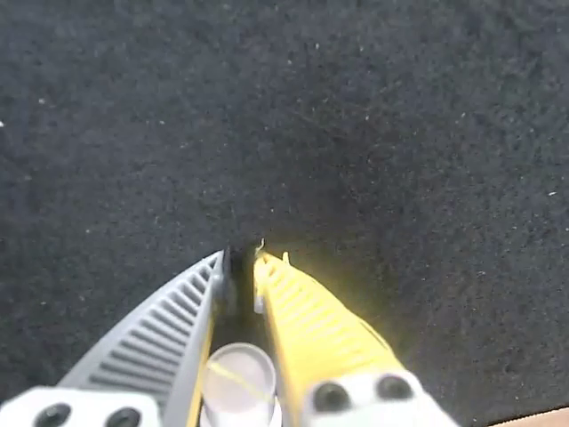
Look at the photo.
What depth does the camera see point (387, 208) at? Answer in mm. 136 mm
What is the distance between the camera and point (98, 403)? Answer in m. 0.070 m
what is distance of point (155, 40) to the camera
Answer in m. 0.105 m
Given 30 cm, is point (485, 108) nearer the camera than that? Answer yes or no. yes
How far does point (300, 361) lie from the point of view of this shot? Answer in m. 0.087 m
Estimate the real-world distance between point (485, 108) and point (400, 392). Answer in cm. 9.5 cm
